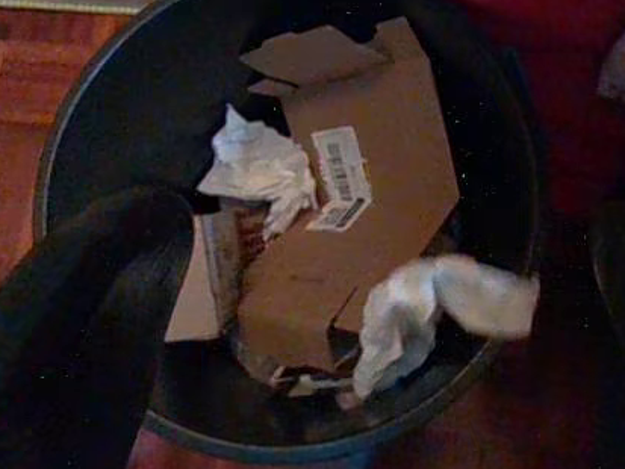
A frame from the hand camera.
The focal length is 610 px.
> quick q: pixel (298, 279) under 0.5 m from the cam? (yes/no)
Yes.
> What's the range from the camera to the torn cardboard box at pixel (348, 215) in m? A rough figure will do. Reply in plain English.
Roughly 0.44 m.
> Estimate the camera's range to pixel (158, 298). (in m) A rough figure will do. Reply in plain English.
Its depth is about 0.09 m.
